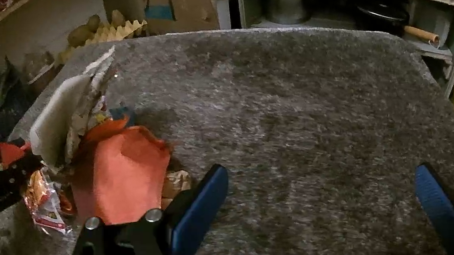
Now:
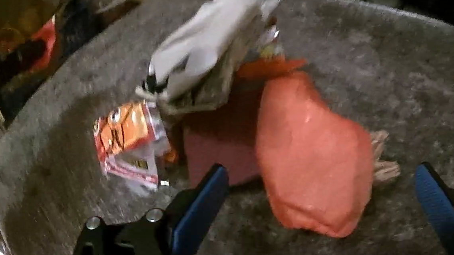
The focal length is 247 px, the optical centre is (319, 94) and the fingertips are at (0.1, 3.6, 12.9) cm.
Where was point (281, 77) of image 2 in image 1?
[114, 135]
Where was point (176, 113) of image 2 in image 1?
[57, 175]
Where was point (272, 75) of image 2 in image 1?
[107, 135]
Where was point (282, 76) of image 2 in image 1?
[115, 134]
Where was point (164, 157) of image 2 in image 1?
[62, 209]
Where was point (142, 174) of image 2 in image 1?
[56, 223]
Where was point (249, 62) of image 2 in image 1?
[92, 128]
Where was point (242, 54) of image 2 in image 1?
[81, 125]
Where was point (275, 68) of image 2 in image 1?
[108, 129]
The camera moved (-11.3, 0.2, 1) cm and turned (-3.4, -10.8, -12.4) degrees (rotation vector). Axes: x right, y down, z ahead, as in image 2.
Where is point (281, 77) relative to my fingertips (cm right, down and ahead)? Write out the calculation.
Same point in image 1: (114, 135)
Lens distortion: too large to triangulate
Estimated depth ≈ 15.8 cm
Right of the camera = (x - centre x) × depth / focal length = (281 - 319) × 15.8 / 247 = -2.4 cm
Down from the camera = (y - centre y) × depth / focal length = (77 - 94) × 15.8 / 247 = -1.1 cm
Offset = (right, down, depth) - fingertips = (-2.4, -1.1, 15.8) - (0.1, 3.6, 12.9) = (-2.5, -4.7, 2.9) cm
Is that point where the fingertips would close? no
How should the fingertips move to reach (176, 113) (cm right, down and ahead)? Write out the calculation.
Same point in image 1: (57, 175)
Lens distortion: too large to triangulate
Estimated depth ≈ 13.8 cm
Right of the camera ≈ -9.2 cm
Down from the camera ≈ 1.2 cm
Offset = (right, down, depth) - fingertips = (-9.2, 1.2, 13.8) - (0.1, 3.6, 12.9) = (-9.3, -2.4, 0.9) cm
Is that point where the fingertips would close? no
